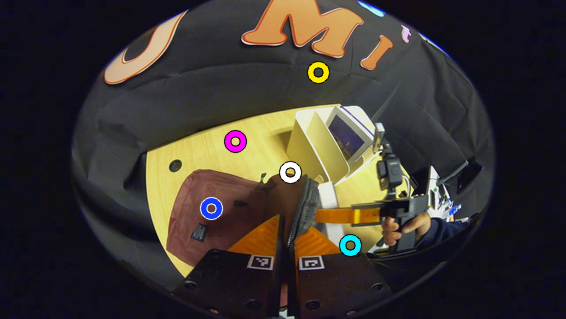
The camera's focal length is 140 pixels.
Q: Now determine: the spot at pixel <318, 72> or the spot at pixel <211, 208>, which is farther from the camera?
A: The spot at pixel <318, 72>.
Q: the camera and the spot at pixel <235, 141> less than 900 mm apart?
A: Yes.
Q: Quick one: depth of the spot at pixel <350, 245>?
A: Approx. 358 mm.
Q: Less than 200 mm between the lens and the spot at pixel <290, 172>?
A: No.
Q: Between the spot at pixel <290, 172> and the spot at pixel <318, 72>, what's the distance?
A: Approx. 440 mm.
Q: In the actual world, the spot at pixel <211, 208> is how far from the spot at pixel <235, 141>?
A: Approx. 298 mm.
